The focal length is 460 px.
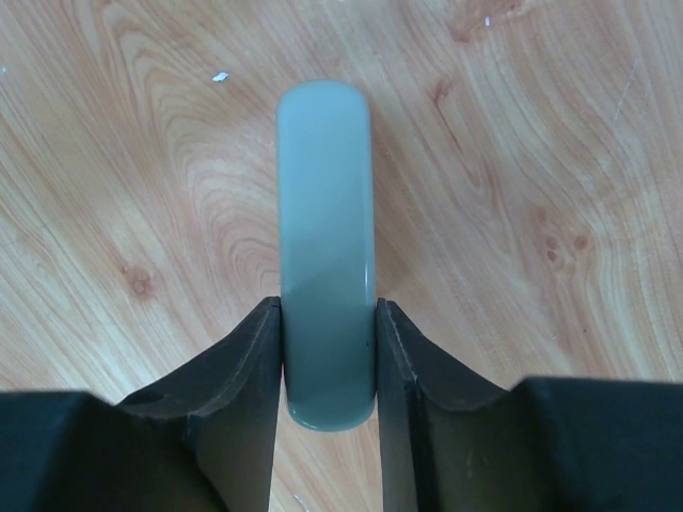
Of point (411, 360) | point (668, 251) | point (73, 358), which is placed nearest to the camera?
point (411, 360)

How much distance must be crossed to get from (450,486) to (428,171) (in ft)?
0.425

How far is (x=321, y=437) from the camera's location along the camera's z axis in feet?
0.689

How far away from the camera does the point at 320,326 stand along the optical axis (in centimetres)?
12.9

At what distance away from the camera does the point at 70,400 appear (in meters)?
0.036

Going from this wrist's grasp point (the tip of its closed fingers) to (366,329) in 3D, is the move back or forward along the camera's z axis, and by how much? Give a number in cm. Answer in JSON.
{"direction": "back", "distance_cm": 1.9}

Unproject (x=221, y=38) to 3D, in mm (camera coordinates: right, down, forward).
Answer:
(-43, -77, 161)

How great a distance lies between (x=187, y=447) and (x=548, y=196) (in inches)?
6.25

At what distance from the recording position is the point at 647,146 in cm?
16.5

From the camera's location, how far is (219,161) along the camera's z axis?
17.4 centimetres

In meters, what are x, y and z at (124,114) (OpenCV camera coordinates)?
(-0.082, -0.054, 0.170)

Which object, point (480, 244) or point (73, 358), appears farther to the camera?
point (73, 358)

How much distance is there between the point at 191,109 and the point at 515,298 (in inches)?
5.72

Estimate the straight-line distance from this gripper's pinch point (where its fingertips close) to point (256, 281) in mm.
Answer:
46

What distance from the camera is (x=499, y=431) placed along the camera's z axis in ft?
0.140

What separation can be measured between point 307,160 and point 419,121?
0.196 feet

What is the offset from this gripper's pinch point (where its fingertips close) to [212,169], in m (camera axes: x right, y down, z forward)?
(-0.039, -0.051, 0.026)

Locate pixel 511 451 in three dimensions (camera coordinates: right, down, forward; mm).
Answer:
(16, 18, 42)

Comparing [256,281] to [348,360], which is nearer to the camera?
[348,360]

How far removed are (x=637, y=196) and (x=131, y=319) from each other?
0.208 m

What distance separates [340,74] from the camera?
0.532 ft

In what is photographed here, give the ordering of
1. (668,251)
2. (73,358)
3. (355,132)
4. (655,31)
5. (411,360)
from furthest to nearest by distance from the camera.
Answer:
1. (73,358)
2. (668,251)
3. (655,31)
4. (355,132)
5. (411,360)

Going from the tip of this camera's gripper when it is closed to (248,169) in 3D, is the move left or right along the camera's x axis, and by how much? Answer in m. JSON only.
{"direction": "left", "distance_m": 0.025}

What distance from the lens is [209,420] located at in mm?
61

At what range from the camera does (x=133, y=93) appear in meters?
0.167

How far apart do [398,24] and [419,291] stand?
0.325ft

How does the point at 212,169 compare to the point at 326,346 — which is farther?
the point at 212,169
